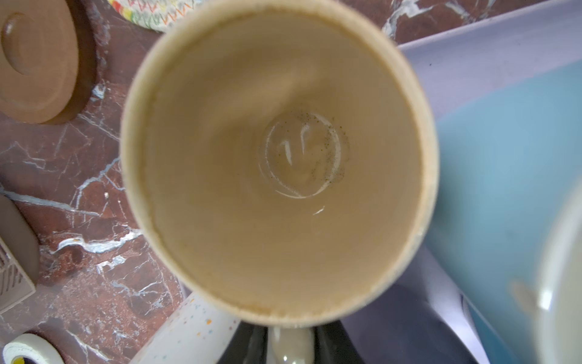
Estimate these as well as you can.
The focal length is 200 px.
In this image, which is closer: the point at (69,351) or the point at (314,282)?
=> point at (314,282)
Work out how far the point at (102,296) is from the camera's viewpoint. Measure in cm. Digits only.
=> 20.1
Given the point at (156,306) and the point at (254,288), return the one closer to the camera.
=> point at (254,288)
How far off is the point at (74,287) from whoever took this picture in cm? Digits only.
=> 20.5
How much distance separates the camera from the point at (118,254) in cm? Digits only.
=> 18.8
